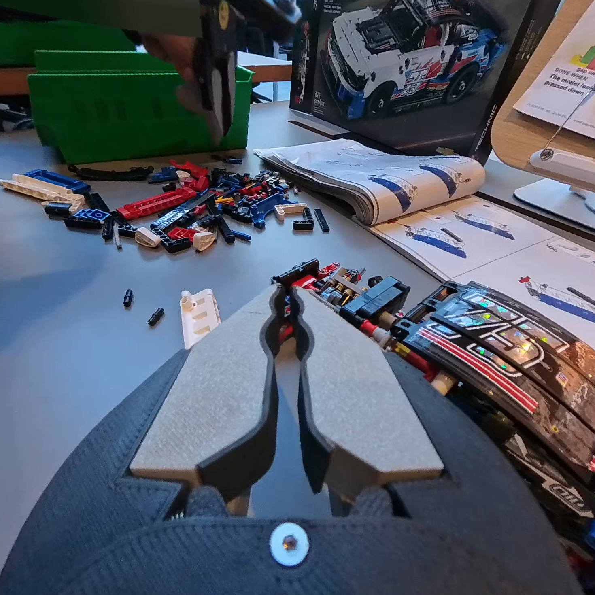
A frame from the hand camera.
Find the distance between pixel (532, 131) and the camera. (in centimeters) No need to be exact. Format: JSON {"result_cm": 40}
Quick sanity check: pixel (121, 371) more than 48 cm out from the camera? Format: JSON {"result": false}
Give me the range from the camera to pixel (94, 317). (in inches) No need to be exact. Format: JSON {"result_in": 10}
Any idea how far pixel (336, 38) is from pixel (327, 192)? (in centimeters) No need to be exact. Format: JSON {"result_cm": 41}
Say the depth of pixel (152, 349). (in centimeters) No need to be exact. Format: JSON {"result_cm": 22}
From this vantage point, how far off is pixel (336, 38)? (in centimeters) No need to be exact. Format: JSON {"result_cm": 64}
